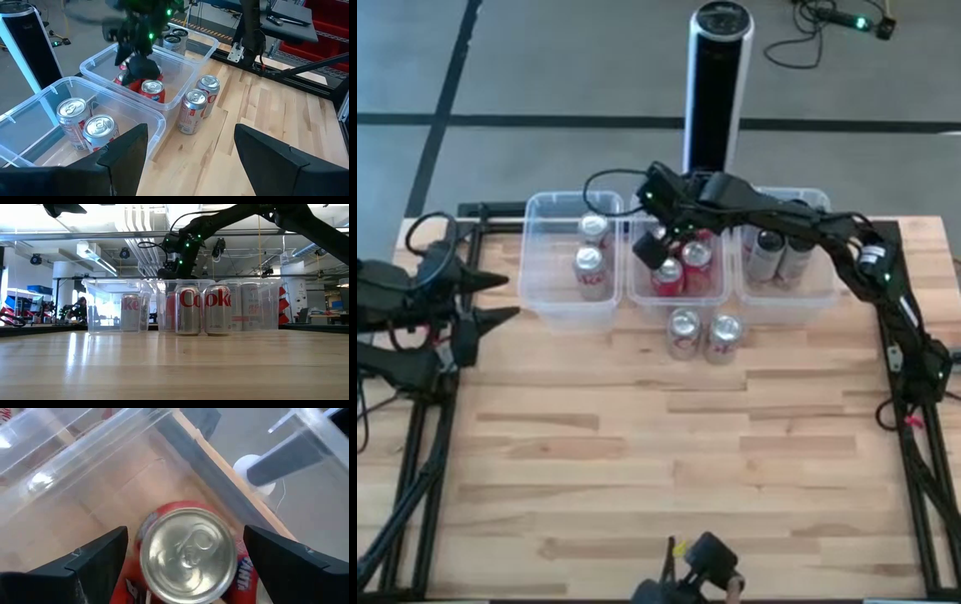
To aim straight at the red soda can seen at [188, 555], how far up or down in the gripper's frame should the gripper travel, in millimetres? down 6
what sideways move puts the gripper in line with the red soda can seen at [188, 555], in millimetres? left 2
